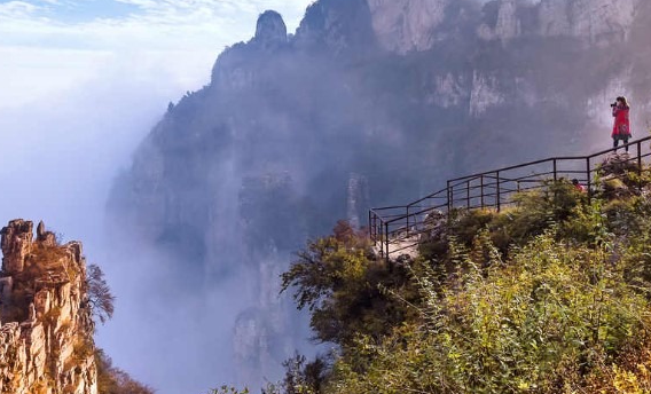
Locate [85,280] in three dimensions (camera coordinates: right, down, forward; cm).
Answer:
(-1084, 370, 2385)

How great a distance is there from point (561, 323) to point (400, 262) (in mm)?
9452

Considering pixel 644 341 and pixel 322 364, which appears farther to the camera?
pixel 322 364

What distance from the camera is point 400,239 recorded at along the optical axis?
15.3 m

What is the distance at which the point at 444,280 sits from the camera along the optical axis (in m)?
10.8

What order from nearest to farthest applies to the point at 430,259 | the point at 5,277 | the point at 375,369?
the point at 375,369
the point at 430,259
the point at 5,277

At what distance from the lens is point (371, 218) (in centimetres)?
1690

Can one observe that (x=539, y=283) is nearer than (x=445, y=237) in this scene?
Yes

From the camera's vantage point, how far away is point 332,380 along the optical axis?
9.14 meters

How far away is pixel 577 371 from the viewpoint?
350 centimetres

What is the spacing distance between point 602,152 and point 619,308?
859 centimetres

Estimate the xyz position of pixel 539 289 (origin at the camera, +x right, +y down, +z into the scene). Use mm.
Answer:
(2081, 883, 5050)

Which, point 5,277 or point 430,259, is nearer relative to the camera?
point 430,259

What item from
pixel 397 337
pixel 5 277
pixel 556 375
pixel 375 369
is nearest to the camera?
pixel 556 375

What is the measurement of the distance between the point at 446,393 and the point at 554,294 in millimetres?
1282

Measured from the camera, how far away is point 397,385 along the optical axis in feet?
15.5

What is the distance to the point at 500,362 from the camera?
4.04 m

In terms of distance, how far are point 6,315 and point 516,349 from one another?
17872 millimetres

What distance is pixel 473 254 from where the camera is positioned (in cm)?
1112

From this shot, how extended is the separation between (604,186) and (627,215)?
10.4 feet

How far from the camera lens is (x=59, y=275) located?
18.6 meters

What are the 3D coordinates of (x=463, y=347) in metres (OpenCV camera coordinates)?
(1.25, 1.34, 4.73)

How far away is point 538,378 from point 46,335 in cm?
1700
